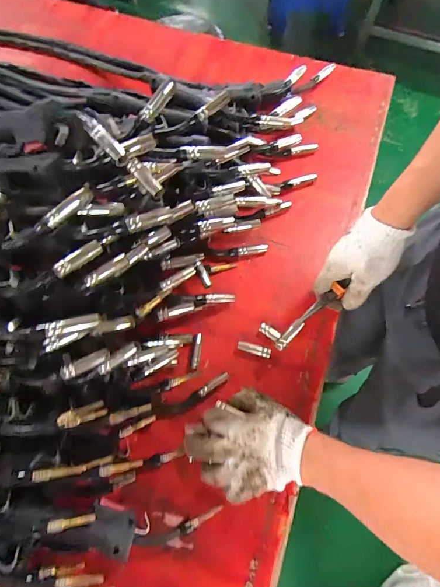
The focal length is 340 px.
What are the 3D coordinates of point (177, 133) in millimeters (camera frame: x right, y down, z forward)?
(-64, -244, 519)

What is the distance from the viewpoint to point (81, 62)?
73.5 cm

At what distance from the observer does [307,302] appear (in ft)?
1.879

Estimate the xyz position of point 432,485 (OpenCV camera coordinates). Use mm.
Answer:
(188, 169, 298)

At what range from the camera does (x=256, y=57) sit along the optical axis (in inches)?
29.76

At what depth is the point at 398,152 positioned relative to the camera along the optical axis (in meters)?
1.503

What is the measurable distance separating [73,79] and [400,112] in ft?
4.967

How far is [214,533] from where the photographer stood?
1.530 feet

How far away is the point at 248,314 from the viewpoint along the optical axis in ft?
1.864

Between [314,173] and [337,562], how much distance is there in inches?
46.15

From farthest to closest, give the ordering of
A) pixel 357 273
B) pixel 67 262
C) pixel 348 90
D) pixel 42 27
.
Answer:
pixel 42 27 → pixel 348 90 → pixel 357 273 → pixel 67 262

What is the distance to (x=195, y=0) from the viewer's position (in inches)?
78.47

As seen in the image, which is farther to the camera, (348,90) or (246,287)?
(348,90)

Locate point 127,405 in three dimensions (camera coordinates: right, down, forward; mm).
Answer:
(-131, 159, 487)

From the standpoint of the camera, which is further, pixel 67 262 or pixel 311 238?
pixel 311 238

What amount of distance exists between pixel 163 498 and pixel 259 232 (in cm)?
44.9

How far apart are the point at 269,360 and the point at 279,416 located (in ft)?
0.355

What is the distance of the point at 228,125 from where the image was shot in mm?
580

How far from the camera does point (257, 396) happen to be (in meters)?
0.487

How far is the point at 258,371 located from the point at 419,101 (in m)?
1.724

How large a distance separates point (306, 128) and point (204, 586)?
771 mm

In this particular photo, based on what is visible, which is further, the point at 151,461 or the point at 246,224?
the point at 246,224

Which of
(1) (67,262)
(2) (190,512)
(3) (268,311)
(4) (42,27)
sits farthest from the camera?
(4) (42,27)
